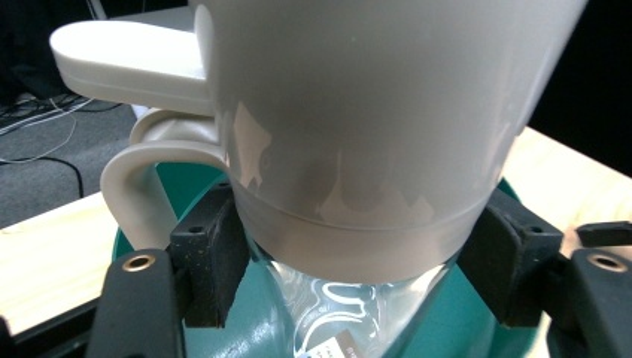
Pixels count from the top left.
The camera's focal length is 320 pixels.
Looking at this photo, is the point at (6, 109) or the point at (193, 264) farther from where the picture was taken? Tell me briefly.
The point at (6, 109) is more distant.

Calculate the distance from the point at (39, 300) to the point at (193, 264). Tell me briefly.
~10.8 inches

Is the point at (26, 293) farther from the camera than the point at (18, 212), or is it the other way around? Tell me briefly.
Probably the point at (18, 212).

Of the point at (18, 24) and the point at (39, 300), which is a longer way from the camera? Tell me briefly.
The point at (18, 24), I'd say.

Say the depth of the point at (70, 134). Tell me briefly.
About 55.4 inches.

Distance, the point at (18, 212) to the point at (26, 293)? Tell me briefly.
It comes to 42.8 inches.

